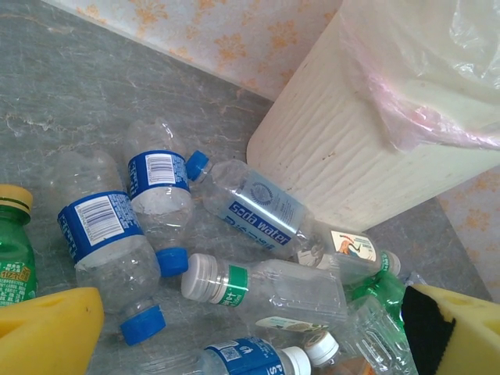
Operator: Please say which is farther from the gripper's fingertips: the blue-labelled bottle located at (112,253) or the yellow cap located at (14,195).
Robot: the yellow cap
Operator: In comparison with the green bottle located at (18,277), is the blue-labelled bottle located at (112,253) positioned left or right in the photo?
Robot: right
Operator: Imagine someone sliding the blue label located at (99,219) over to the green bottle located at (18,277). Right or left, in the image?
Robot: left
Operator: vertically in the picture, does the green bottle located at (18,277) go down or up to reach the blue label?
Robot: up
